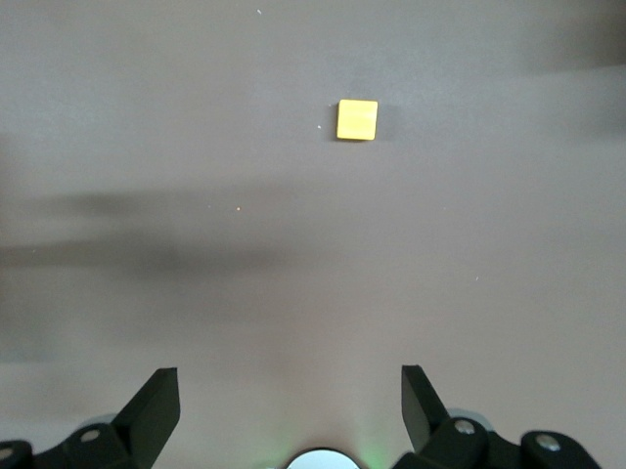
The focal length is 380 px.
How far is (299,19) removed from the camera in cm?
50.6

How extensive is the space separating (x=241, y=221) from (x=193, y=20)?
286 mm

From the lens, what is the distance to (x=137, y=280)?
0.616 m

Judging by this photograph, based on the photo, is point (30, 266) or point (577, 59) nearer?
point (577, 59)

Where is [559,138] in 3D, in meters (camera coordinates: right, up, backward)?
(0.350, 0.140, -0.537)

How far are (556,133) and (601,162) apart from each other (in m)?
0.082

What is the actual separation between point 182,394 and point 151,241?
286mm

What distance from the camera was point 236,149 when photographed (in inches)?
21.87

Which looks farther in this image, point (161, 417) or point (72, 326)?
point (72, 326)

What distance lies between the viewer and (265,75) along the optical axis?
52.7 cm

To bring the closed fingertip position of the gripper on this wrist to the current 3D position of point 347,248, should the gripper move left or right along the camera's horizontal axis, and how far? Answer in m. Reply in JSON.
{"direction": "right", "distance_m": 0.061}

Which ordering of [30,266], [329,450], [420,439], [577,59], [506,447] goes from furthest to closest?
[329,450] → [30,266] → [577,59] → [420,439] → [506,447]

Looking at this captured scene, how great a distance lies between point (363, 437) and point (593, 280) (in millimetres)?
471

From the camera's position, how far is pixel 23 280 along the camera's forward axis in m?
0.622

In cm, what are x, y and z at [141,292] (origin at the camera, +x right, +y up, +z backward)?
(-28.7, -9.4, -62.2)

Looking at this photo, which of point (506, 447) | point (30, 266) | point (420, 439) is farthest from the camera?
point (30, 266)

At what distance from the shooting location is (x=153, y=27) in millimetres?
513

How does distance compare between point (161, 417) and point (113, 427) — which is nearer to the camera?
point (113, 427)

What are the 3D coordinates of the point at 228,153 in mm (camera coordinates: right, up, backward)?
(-128, 121, -557)

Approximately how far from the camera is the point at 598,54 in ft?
1.660

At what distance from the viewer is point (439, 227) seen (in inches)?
22.75

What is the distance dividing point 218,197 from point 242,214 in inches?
1.70

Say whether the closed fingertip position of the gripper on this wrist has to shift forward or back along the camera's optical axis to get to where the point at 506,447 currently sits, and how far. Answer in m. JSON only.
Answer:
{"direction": "back", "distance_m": 0.061}

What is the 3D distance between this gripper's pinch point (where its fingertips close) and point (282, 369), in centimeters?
52.2

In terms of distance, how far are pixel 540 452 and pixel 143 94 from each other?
59.6 cm

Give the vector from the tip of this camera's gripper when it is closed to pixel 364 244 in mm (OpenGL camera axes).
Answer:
(87, 46, -425)

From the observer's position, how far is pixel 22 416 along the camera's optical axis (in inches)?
27.56
